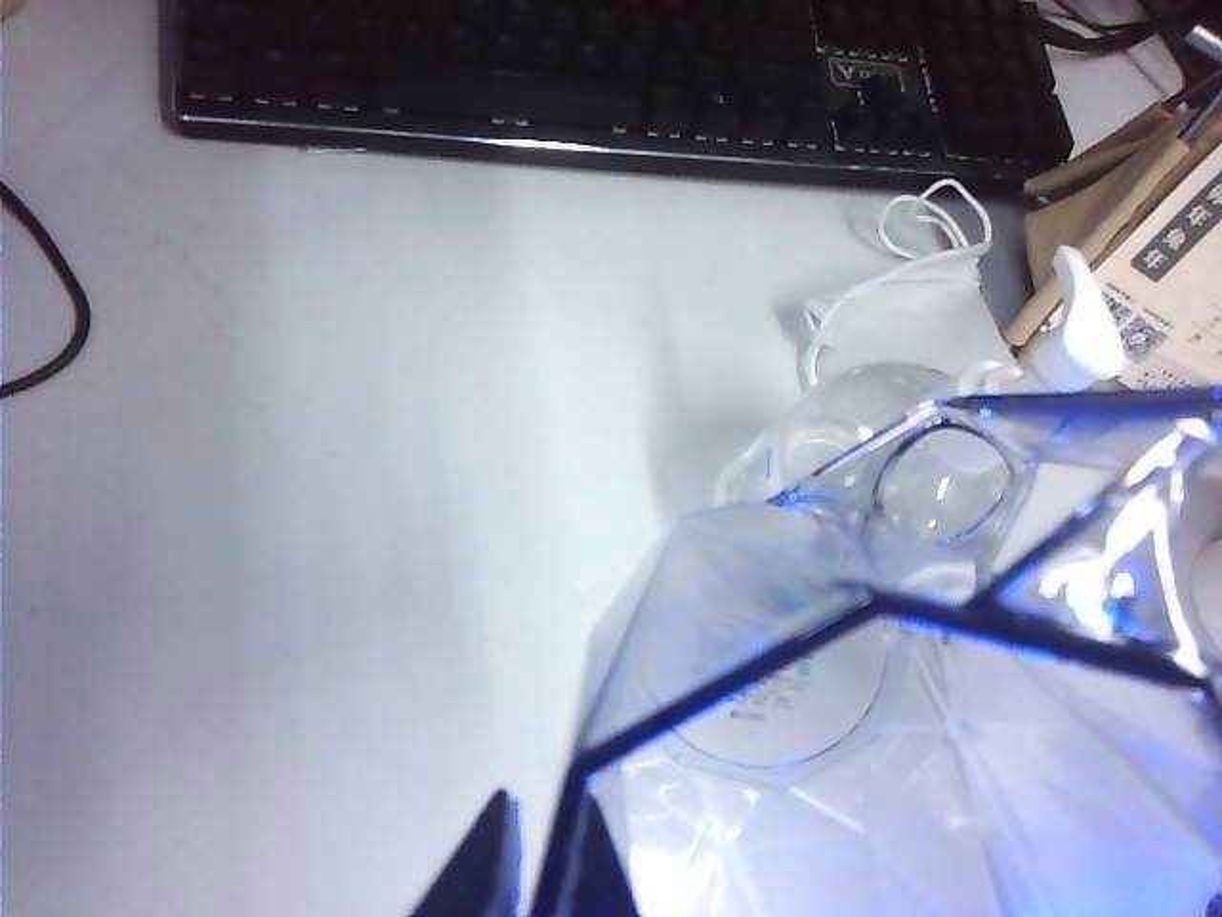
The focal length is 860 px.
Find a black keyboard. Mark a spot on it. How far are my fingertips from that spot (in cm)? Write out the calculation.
Where the fingertips would meet: at (542, 808), depth ~ 9.5 cm
Black keyboard: at (795, 90), depth ~ 42.3 cm
Forward = object depth - fingertip depth = 42.3 - 9.5 = 32.8 cm
Right of the fingertips ~ 9.1 cm
Down from the fingertips ~ -21.8 cm
Distance = sqrt(forward**2 + right**2 + down**2) = sqrt(32.8**2 + 9.1**2 + (-21.8)**2) = 40.4 cm
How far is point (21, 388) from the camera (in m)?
0.301
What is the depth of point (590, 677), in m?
0.323
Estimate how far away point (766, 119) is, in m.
0.414
